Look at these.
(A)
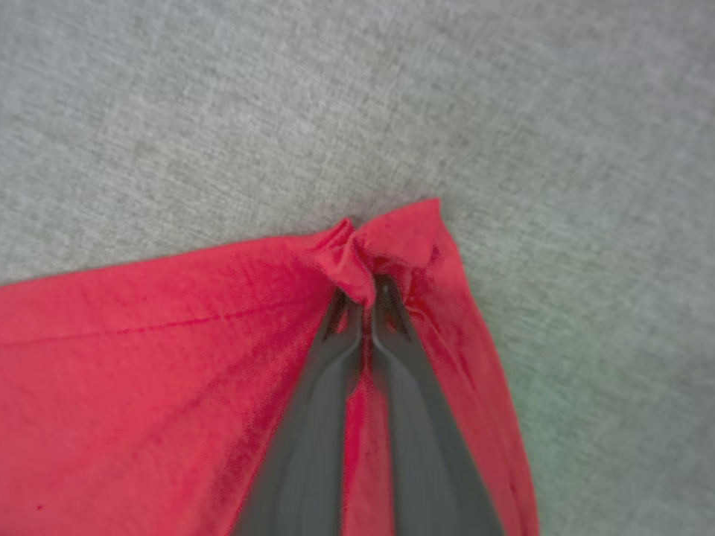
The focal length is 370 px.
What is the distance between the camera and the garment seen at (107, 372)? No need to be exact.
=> 9 cm.
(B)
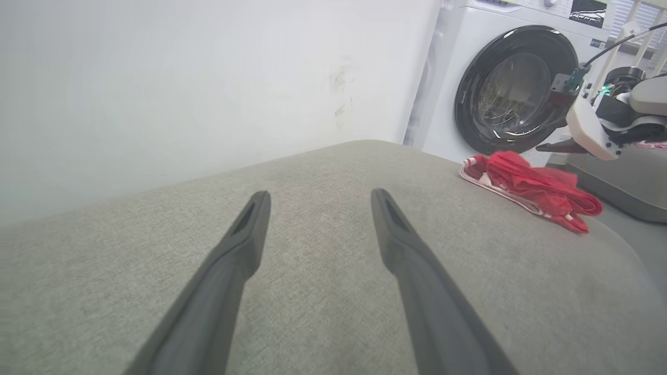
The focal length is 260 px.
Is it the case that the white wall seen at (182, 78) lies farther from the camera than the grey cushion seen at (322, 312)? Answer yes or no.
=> Yes.
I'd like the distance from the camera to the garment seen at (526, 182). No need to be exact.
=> 36 cm.
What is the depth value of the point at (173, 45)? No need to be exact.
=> 39 cm.
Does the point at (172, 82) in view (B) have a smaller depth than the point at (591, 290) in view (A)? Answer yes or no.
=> No.
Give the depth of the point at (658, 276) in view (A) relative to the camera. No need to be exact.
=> 9 cm.
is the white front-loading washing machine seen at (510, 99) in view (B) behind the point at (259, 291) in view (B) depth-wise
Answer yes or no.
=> Yes.
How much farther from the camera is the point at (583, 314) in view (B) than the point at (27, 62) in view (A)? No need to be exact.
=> 13 cm.
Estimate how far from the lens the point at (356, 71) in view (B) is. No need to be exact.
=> 74 cm.
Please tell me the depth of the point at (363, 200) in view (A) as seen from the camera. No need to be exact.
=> 8 cm.
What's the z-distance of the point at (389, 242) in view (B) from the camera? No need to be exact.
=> 8 cm.
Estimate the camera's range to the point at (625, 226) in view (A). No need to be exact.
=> 8 cm.
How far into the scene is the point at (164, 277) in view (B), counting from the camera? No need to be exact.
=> 17 cm.
